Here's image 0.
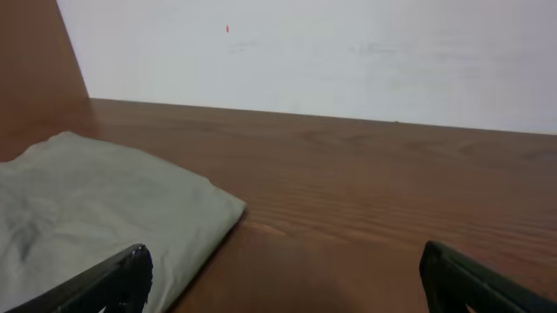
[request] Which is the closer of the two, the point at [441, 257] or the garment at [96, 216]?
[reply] the point at [441, 257]
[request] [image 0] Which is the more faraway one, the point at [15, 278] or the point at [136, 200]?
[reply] the point at [136, 200]
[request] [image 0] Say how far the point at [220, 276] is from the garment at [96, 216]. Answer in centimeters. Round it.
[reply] 13 centimetres
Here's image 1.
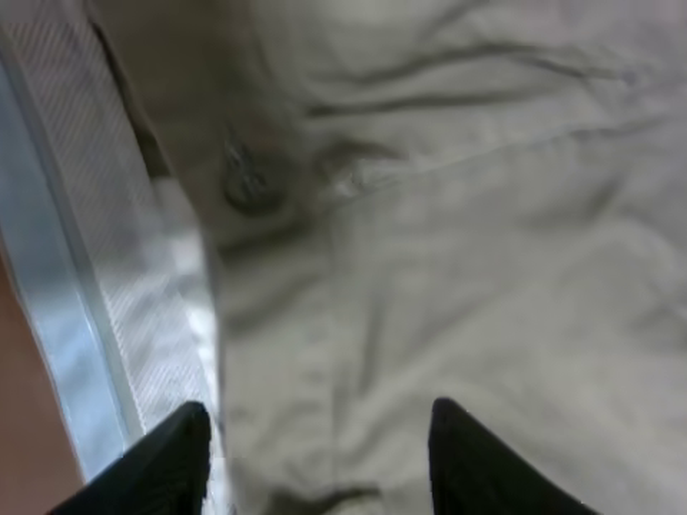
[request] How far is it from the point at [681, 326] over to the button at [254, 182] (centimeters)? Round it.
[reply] 21 centimetres
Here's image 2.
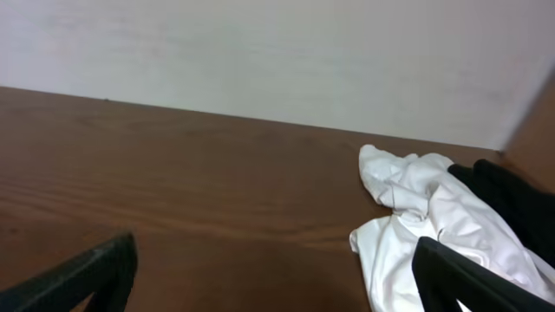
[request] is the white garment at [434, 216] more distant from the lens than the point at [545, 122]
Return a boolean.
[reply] false
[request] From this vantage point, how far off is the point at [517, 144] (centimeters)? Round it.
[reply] 62 centimetres
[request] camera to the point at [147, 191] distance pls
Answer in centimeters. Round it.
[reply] 37 centimetres
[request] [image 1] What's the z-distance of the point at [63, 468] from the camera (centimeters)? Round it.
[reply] 13 centimetres
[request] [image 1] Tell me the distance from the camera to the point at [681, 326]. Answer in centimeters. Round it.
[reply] 23 centimetres
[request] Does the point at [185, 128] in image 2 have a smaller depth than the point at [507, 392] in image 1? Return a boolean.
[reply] false
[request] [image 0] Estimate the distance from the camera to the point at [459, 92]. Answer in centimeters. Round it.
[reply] 55 centimetres
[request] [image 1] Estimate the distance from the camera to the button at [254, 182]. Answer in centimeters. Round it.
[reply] 14 centimetres
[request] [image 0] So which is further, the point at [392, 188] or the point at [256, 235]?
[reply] the point at [392, 188]
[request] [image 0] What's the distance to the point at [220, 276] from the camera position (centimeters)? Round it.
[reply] 27 centimetres
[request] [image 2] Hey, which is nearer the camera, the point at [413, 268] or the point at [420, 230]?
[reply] the point at [413, 268]
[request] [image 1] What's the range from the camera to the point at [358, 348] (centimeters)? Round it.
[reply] 16 centimetres
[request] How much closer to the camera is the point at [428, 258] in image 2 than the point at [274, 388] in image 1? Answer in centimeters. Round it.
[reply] 7 centimetres
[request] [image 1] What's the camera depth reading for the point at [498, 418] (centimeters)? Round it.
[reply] 19 centimetres
